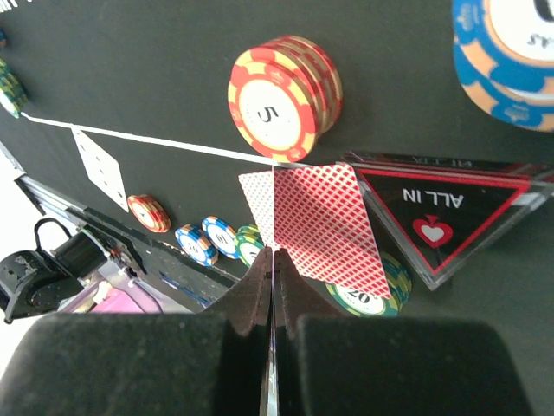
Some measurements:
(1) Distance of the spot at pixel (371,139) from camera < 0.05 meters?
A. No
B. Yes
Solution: A
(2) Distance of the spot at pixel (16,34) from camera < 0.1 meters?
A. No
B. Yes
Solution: A
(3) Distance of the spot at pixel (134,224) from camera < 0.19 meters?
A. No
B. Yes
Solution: A
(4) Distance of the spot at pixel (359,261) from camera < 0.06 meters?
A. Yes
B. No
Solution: B
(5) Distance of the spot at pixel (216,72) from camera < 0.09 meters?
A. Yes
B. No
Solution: B
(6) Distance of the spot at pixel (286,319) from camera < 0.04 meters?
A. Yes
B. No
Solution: B
